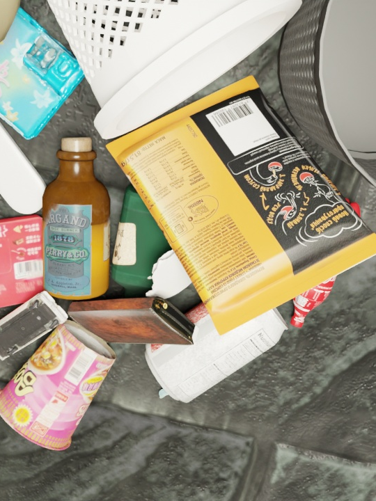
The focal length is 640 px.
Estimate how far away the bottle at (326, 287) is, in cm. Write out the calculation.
Edges: (358, 203), (295, 326)
True size ≈ 14.3 cm
Size in pixels = √((358 - 295)² + (326 - 203)²) = 138 px
Depth = focal length × true size / size in pixels = 640 × 14.3 / 138 = 66.3 cm
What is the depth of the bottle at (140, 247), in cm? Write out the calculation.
Edges: (144, 203), (126, 296)
True size ≈ 9.6 cm
Size in pixels = √((144 - 126)² + (296 - 203)²) = 95 px
Depth = focal length × true size / size in pixels = 640 × 9.6 / 95 = 64.7 cm
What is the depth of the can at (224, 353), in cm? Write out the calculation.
Edges: (159, 396), (281, 315)
True size ≈ 15.2 cm
Size in pixels = √((281 - 159)² + (396 - 315)²) = 146 px
Depth = focal length × true size / size in pixels = 640 × 15.2 / 146 = 66.6 cm
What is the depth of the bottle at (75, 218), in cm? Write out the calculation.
Edges: (73, 137), (78, 300)
True size ≈ 16.2 cm
Size in pixels = √((78 - 73)² + (300 - 137)²) = 163 px
Depth = focal length × true size / size in pixels = 640 × 16.2 / 163 = 63.6 cm
